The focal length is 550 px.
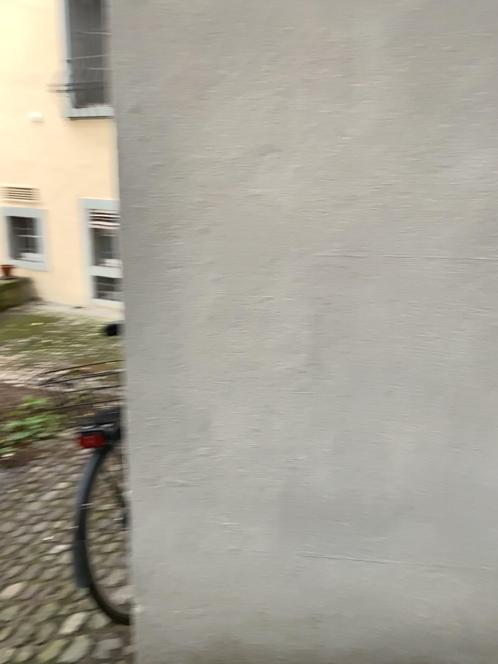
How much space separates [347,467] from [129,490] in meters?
0.67

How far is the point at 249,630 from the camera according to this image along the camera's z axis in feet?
5.42

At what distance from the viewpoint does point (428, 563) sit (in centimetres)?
152

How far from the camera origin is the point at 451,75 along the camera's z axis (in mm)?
1193

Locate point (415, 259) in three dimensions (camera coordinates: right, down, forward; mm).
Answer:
(394, -154, 1306)

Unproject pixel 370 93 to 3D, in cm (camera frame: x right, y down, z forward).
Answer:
(27, -51, 122)

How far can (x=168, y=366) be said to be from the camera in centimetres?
146

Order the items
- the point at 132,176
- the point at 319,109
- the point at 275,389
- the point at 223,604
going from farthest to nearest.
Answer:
the point at 223,604, the point at 275,389, the point at 132,176, the point at 319,109

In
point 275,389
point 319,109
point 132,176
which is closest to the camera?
point 319,109

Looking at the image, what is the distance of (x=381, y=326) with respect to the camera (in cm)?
136

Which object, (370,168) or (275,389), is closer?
(370,168)

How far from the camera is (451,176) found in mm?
1247

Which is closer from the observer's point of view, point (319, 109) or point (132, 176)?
point (319, 109)

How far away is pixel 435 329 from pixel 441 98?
52 cm

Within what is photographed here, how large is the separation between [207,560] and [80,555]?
782mm

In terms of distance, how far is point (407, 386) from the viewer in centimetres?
139

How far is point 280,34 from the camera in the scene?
1215mm

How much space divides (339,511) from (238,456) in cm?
31

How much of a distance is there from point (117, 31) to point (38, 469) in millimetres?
2730

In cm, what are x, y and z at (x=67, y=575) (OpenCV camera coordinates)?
(-73, 102, 225)

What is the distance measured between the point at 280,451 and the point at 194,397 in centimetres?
27

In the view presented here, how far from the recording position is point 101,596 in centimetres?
199

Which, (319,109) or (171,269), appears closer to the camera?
(319,109)
